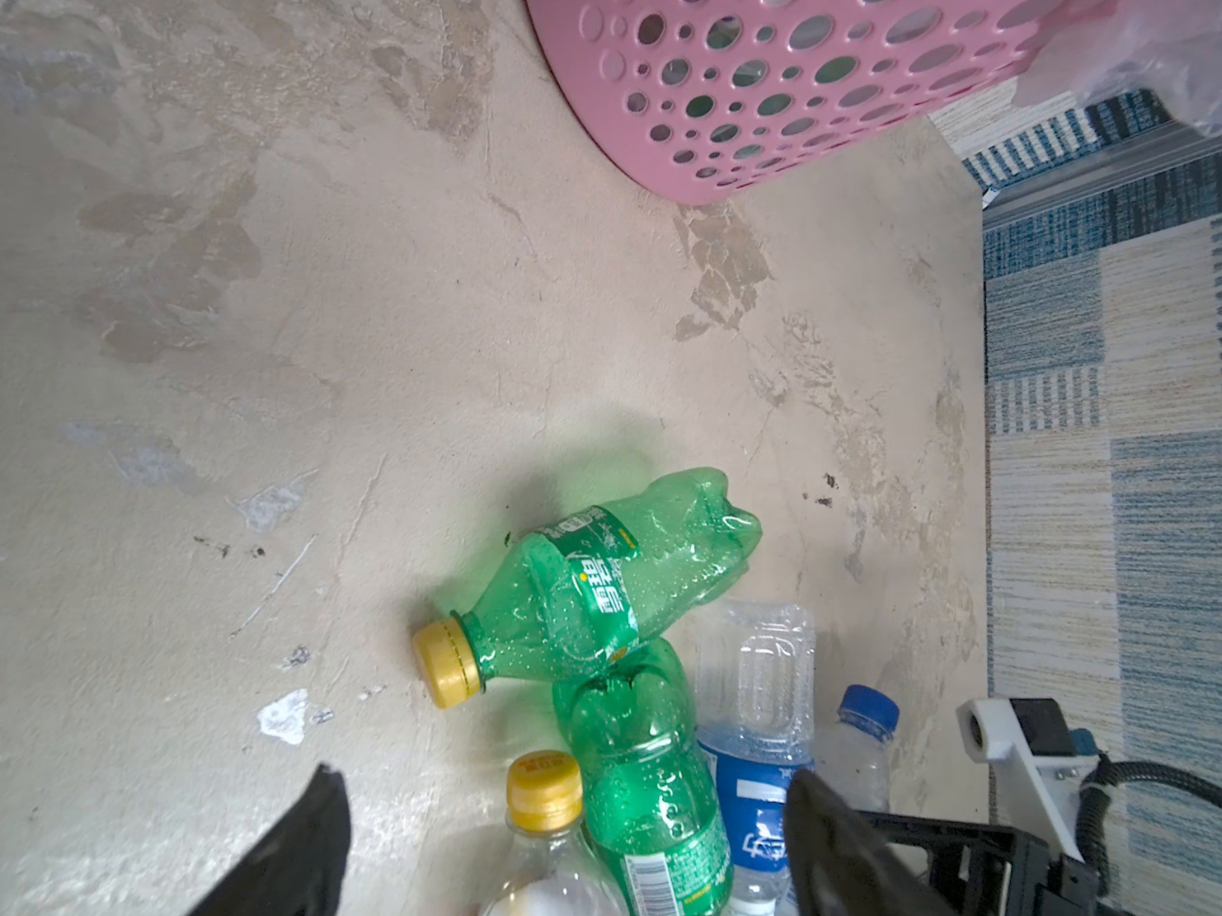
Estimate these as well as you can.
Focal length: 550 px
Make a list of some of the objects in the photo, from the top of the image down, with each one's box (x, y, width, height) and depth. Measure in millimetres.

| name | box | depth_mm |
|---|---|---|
| pink plastic basket | [528, 0, 530, 204] | 252 |
| green plastic bottle | [413, 468, 349, 240] | 216 |
| clear plastic bottle | [815, 685, 85, 126] | 339 |

